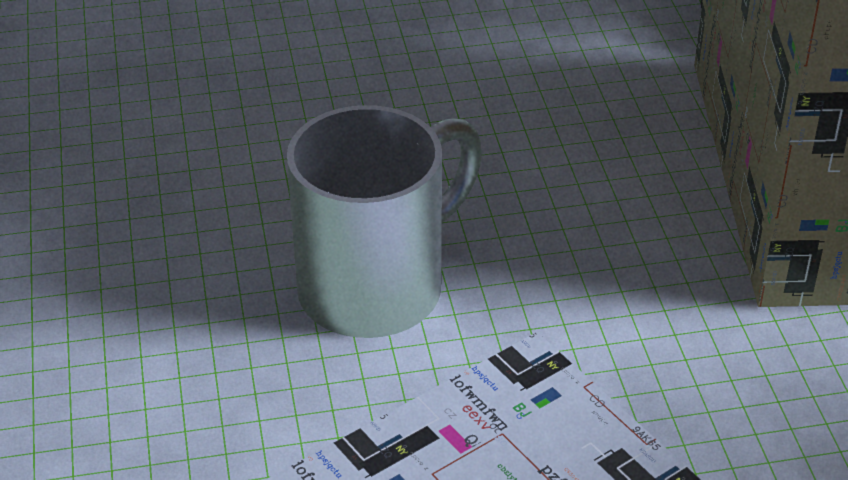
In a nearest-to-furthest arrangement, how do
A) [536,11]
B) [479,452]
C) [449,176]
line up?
1. [479,452]
2. [449,176]
3. [536,11]

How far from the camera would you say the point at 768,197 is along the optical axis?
28.56 inches

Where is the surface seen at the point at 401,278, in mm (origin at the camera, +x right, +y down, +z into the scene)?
(-10, 17, 719)

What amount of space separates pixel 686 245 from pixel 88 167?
306 mm

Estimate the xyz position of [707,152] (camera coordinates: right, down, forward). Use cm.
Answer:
(14.7, -4.5, 83.7)

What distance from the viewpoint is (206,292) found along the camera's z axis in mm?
761

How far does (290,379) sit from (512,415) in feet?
0.33

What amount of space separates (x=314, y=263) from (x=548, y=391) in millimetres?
118

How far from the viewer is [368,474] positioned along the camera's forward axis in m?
0.68

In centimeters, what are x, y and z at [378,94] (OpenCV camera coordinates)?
(-2.5, -7.9, 87.5)

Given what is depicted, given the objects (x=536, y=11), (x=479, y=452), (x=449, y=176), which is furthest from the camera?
(x=536, y=11)

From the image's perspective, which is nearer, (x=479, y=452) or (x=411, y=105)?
(x=479, y=452)

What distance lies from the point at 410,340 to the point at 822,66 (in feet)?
0.72

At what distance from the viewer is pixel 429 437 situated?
27.29 inches

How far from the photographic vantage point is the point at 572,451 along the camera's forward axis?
68.7 centimetres

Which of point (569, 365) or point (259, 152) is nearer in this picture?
point (569, 365)

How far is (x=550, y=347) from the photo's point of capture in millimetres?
733

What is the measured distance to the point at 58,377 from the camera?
720mm

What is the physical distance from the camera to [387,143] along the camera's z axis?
0.74m

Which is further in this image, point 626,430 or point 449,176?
point 449,176

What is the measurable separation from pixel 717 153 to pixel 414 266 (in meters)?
0.20

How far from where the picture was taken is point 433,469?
2.231 feet

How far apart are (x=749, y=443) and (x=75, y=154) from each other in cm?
37.6
